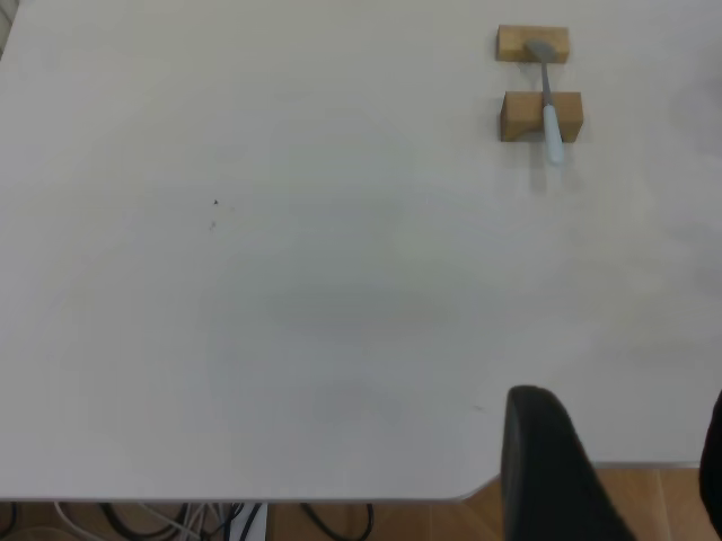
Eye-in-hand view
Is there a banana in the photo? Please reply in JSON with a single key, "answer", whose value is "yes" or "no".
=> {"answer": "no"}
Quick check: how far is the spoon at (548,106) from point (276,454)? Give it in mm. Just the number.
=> 340
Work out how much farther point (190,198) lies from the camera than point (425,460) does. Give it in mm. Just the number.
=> 94
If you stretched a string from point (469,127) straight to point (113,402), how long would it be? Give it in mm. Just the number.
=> 354
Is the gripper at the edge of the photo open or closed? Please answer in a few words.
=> It appears open.
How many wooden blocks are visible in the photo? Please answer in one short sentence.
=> There are two wooden blocks.
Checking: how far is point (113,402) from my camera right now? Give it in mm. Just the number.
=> 486
